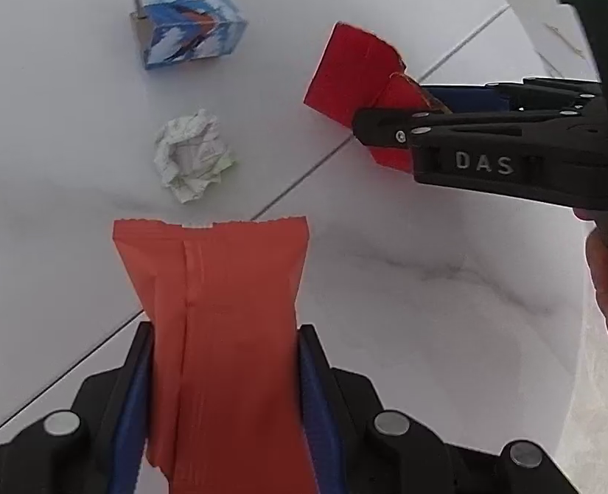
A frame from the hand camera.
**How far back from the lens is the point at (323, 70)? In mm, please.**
about 204 mm

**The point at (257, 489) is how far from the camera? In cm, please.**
about 9.9 cm

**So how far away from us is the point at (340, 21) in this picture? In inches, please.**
about 11.2 in

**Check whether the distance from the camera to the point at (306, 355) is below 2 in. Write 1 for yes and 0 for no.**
0

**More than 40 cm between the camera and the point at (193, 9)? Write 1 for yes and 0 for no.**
0

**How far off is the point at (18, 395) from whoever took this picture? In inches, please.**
about 6.2 in

